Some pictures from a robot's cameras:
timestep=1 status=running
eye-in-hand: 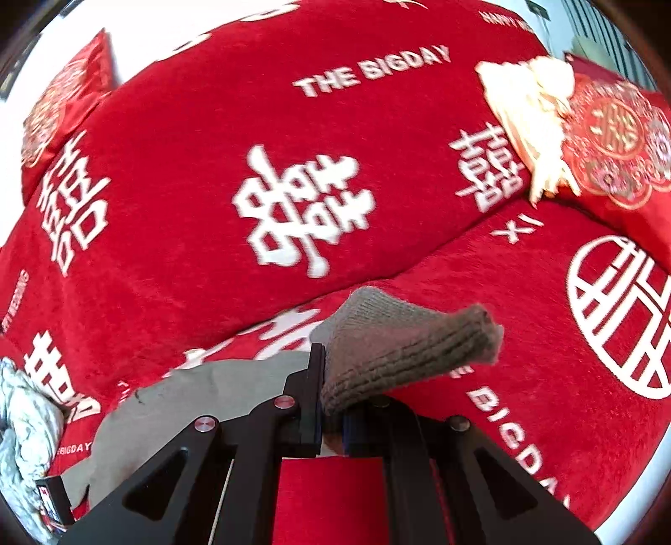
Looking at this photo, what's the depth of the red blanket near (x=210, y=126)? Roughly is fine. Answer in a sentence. The red blanket near (x=210, y=126) lies at roughly 31 cm from the camera.
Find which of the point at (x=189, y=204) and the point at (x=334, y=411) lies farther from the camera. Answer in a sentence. In terms of distance to the camera, between the point at (x=189, y=204) and the point at (x=334, y=411) the larger belongs to the point at (x=189, y=204).
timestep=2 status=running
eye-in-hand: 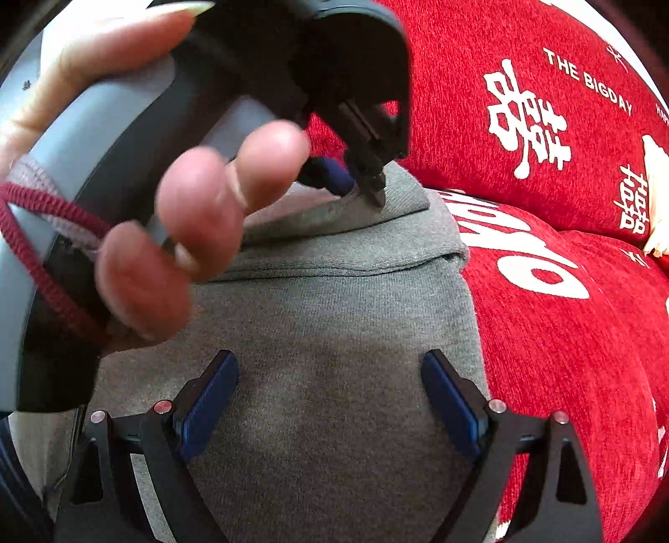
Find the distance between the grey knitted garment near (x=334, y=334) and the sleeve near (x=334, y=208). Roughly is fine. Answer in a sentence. Taking depth into account, the grey knitted garment near (x=334, y=334) and the sleeve near (x=334, y=208) are 8 cm apart.
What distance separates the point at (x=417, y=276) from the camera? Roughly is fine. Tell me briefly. The point at (x=417, y=276) sits 16 cm from the camera.
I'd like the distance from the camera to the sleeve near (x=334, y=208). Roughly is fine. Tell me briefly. The sleeve near (x=334, y=208) sits 17 cm from the camera.
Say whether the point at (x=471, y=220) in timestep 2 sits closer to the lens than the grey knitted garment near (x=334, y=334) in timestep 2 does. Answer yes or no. No
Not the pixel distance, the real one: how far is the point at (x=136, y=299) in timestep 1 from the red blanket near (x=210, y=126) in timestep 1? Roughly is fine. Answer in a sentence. The real-world distance between the point at (x=136, y=299) in timestep 1 and the red blanket near (x=210, y=126) in timestep 1 is approximately 30 cm.
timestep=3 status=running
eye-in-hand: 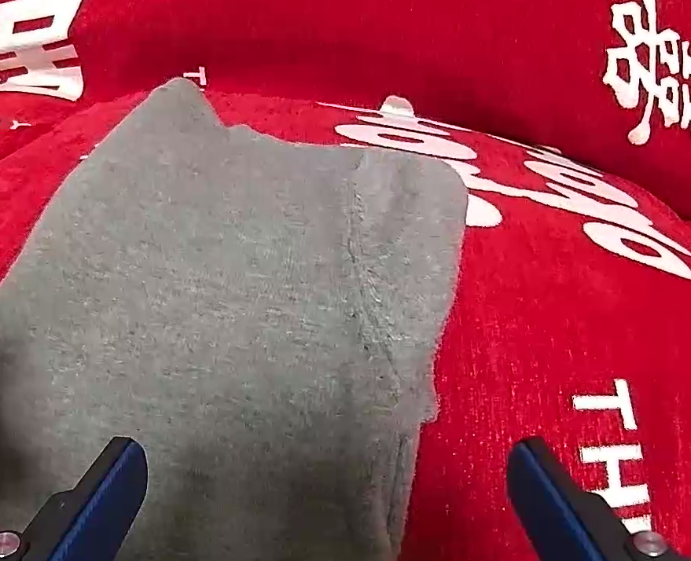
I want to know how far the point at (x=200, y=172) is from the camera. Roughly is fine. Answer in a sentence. The point at (x=200, y=172) has a depth from the camera of 24 cm.
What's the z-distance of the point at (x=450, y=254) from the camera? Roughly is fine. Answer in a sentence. The camera's distance to the point at (x=450, y=254) comes out to 20 cm.
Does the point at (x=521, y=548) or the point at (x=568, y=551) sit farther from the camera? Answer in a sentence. Of the point at (x=521, y=548) and the point at (x=568, y=551), the one sitting further away is the point at (x=521, y=548).
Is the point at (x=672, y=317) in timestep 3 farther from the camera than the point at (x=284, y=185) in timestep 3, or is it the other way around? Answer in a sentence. Measured from the camera, the farther of the point at (x=672, y=317) in timestep 3 and the point at (x=284, y=185) in timestep 3 is the point at (x=672, y=317) in timestep 3.
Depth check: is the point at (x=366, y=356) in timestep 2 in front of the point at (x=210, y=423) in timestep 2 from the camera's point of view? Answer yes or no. No
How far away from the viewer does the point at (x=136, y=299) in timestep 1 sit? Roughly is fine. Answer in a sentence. The point at (x=136, y=299) in timestep 1 sits 34 cm from the camera.
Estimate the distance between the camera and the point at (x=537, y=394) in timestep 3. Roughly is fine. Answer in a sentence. The depth at the point at (x=537, y=394) in timestep 3 is 22 cm.
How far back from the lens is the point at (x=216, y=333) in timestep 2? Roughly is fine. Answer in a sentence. The point at (x=216, y=333) in timestep 2 appears at a camera distance of 13 cm.
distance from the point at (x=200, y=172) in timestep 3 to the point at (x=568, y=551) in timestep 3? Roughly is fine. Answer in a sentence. The real-world distance between the point at (x=200, y=172) in timestep 3 and the point at (x=568, y=551) in timestep 3 is approximately 23 cm.
